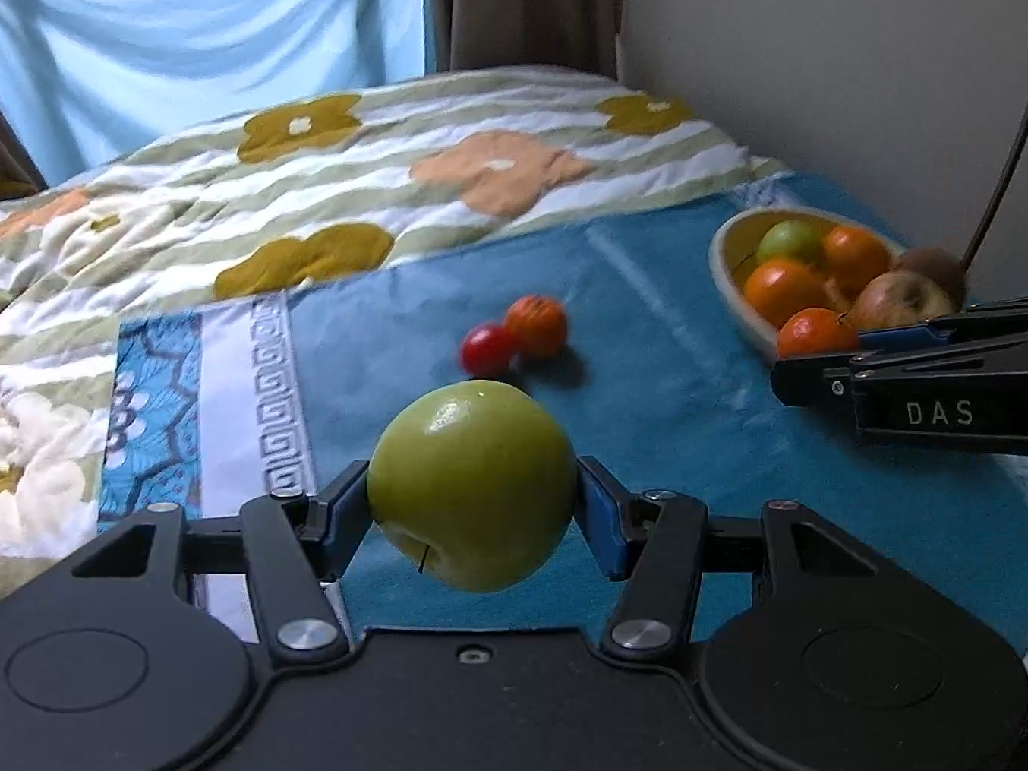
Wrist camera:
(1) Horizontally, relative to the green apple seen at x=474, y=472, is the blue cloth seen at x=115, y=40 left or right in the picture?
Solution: left
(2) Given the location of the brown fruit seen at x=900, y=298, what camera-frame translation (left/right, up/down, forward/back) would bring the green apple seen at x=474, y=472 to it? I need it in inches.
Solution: right: 9.9, up: 2.2, forward: 5.7
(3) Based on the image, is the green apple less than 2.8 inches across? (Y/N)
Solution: Y.
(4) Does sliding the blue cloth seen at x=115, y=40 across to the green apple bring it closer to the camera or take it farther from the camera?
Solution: closer
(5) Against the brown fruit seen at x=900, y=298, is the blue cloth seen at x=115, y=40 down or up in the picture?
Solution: up
